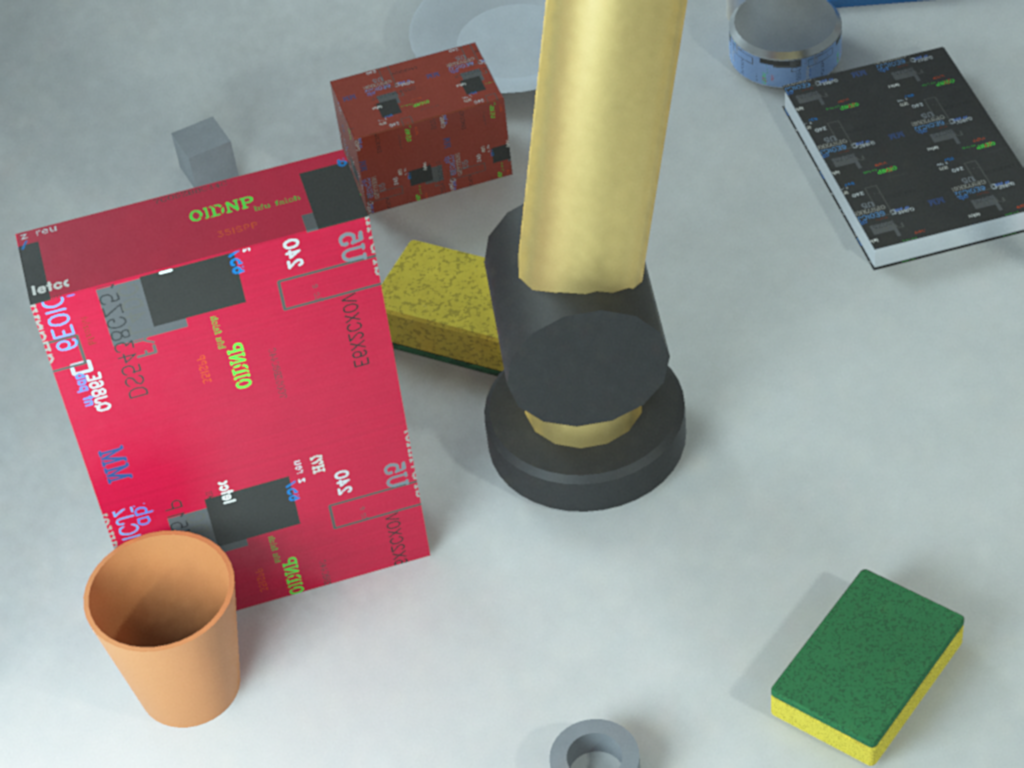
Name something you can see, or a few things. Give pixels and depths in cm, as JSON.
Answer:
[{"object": "cube", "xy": [205, 153], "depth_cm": 165.2}, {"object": "box", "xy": [422, 127], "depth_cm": 159.6}]

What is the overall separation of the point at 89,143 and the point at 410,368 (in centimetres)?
36.4

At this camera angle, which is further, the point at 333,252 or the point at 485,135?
the point at 485,135

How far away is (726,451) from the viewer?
4.767ft

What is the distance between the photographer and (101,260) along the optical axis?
1.20 m

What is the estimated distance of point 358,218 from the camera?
1202mm

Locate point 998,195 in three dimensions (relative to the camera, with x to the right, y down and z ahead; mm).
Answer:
(339, -131, 1564)

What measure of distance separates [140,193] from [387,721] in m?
0.53

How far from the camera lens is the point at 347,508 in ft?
4.46

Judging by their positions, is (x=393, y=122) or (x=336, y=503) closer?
(x=336, y=503)

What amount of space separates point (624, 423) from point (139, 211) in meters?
0.36

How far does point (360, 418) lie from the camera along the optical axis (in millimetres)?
1309

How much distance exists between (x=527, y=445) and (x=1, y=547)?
1.140 ft

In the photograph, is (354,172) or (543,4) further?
(543,4)

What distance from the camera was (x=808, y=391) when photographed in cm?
148.2

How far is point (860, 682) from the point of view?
4.236ft

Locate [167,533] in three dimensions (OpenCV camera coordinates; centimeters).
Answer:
(-20.3, 8.8, 132.2)

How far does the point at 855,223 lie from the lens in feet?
5.16
